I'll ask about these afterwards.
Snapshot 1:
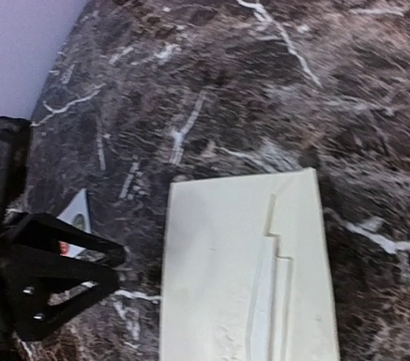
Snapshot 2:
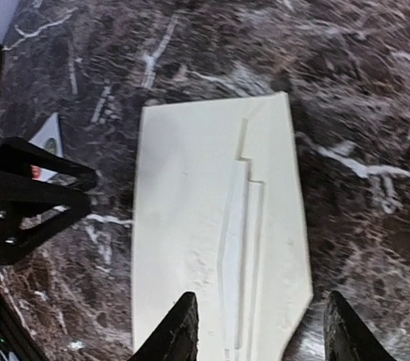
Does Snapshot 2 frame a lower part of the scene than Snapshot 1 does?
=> yes
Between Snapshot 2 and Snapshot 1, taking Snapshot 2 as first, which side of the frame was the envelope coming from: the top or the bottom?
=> the top
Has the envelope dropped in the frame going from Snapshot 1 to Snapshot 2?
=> no
